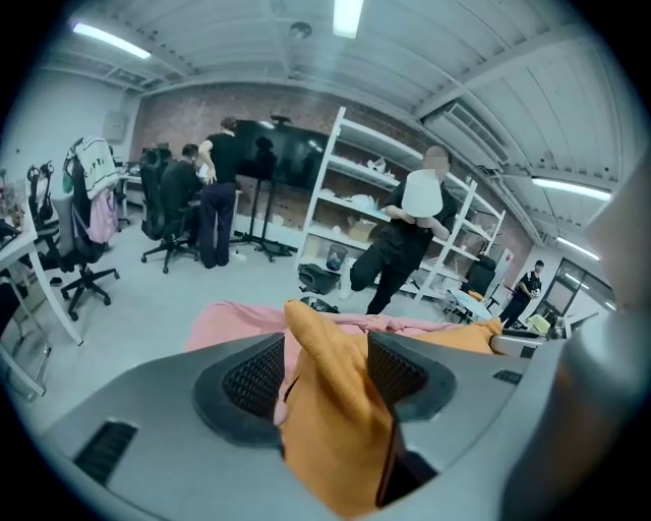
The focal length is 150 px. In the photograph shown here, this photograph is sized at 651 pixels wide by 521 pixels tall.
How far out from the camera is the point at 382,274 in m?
1.141

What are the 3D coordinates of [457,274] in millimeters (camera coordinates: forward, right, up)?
(2290, 2332, -307)

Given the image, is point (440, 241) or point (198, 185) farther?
point (440, 241)

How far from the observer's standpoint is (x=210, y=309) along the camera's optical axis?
175 mm

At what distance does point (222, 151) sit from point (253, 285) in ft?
4.430

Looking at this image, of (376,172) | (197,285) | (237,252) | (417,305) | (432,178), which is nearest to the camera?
(432,178)

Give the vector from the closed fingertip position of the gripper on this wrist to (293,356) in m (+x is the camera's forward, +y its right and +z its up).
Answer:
(0.096, -0.060, -0.097)

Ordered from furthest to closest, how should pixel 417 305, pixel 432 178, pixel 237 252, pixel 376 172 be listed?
pixel 417 305 > pixel 237 252 > pixel 376 172 > pixel 432 178

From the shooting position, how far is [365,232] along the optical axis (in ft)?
6.024

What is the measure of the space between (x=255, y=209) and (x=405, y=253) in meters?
1.932

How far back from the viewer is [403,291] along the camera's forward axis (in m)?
2.392

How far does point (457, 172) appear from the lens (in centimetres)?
201.7

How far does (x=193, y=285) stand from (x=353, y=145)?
255.4cm

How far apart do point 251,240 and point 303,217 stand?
0.865 meters

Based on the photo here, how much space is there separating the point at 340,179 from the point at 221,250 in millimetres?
1814

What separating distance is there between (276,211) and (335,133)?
136.9 cm

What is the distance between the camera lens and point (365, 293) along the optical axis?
2.015 metres

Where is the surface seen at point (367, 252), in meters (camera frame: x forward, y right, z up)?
(1.053, 0.278, 0.031)

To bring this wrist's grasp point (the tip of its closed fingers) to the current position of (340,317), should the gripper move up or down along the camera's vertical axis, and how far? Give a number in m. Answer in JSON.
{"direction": "down", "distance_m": 0.056}

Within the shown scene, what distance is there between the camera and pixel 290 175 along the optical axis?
1.705 m

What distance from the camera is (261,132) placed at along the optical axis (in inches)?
57.73

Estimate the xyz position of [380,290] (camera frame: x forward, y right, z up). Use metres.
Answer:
(1.217, 0.438, -0.275)

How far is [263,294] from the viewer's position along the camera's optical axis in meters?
1.434

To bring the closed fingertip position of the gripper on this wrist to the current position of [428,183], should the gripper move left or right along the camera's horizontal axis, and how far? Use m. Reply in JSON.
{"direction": "right", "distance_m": 0.469}

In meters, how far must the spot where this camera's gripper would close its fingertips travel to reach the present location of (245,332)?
0.159

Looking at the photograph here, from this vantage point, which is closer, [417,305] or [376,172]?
[376,172]
